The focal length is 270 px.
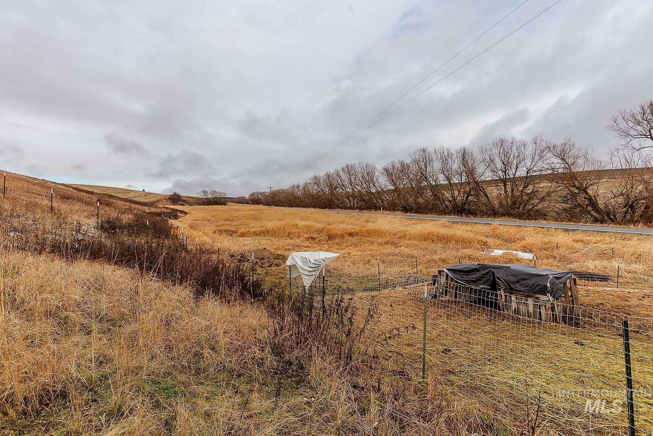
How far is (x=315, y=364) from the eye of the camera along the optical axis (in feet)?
11.0

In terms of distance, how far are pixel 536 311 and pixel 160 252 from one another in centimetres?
974

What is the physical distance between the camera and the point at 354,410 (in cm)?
271

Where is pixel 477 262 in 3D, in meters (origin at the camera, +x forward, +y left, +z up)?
(12.70, -7.01, -2.04)

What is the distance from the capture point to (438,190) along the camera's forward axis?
3941cm

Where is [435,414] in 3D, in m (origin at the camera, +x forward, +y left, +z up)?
(2.69, -1.07, -1.93)

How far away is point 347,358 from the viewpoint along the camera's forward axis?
3.63m

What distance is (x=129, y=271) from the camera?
5703 millimetres

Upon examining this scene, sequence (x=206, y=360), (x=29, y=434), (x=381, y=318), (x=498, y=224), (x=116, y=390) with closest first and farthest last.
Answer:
(x=29, y=434) < (x=116, y=390) < (x=206, y=360) < (x=381, y=318) < (x=498, y=224)

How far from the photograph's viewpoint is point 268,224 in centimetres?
2530

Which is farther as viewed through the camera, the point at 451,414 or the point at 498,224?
the point at 498,224

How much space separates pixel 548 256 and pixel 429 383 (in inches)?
575

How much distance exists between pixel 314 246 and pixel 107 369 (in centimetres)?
1462

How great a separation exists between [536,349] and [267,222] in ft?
80.4

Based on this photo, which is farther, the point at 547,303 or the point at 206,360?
the point at 547,303

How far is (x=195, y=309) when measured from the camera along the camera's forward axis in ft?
14.9

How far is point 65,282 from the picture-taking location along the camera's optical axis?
13.4 ft

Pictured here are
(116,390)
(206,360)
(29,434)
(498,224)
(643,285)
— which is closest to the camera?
(29,434)

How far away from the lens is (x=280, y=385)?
9.91 ft

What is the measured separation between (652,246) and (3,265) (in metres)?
22.2

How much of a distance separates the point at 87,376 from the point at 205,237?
1596cm

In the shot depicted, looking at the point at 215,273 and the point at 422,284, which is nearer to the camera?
the point at 215,273

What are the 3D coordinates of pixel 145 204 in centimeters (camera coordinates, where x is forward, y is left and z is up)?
(4147, 2740, 198)
